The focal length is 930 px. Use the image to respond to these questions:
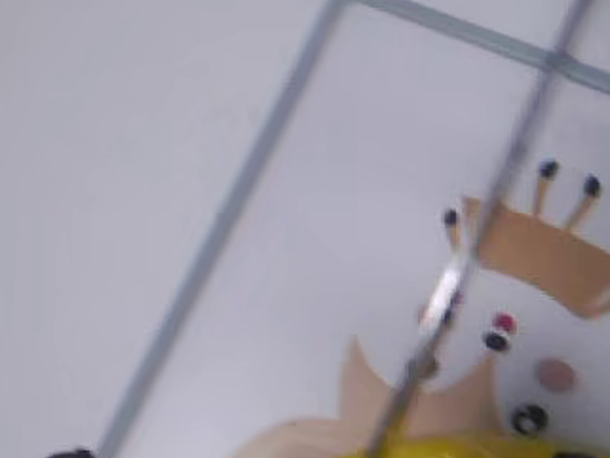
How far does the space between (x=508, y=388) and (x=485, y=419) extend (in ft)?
0.041

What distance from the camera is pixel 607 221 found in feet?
1.029

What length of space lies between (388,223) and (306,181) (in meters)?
0.033

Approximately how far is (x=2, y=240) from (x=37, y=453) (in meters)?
0.080

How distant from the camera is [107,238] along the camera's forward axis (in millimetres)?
339

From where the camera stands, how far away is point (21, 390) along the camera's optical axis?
0.327m

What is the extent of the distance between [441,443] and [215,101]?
0.503 ft

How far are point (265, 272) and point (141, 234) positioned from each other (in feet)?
0.160

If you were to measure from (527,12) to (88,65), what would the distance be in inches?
6.47

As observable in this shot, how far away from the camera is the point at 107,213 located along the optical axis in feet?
1.121

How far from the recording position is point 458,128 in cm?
32.9

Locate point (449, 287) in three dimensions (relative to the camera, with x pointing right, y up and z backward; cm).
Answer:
(4.9, -2.0, -31.3)

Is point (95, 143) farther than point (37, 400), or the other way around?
point (95, 143)

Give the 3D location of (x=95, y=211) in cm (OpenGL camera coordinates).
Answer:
(-7.7, 0.6, -34.3)

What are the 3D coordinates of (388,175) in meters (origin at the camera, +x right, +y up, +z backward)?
(0.029, 0.019, -0.328)

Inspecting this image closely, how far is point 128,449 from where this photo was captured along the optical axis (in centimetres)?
31.2

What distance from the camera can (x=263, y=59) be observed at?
1.143 feet

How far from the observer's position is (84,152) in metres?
0.350

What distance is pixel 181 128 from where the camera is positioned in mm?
347

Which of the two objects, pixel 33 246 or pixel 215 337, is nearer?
pixel 215 337
